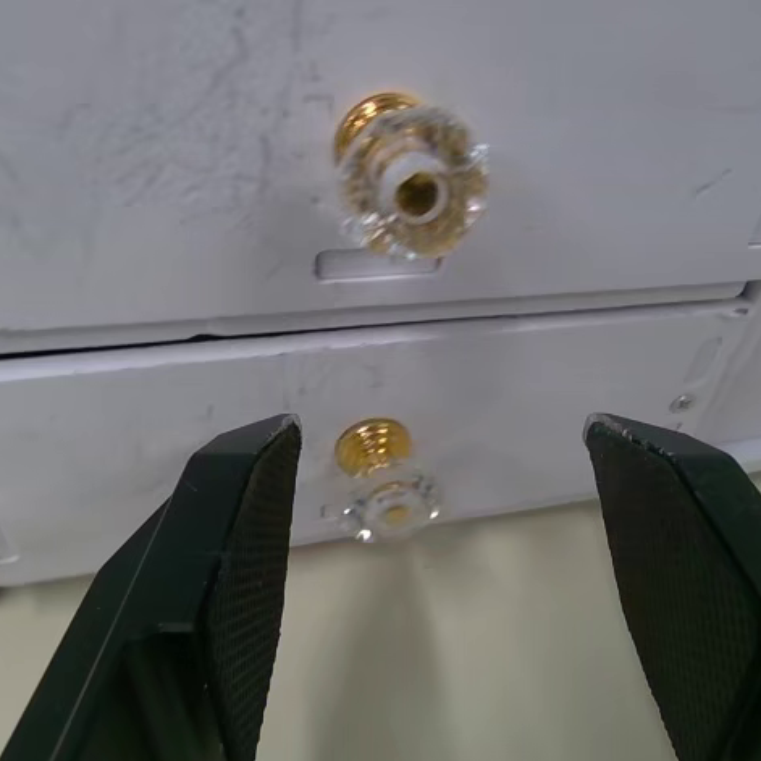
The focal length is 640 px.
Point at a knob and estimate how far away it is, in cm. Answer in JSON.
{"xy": [409, 160], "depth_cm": 7.8}
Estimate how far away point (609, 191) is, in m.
0.097
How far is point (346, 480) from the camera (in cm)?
12.3
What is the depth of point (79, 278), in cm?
8.6
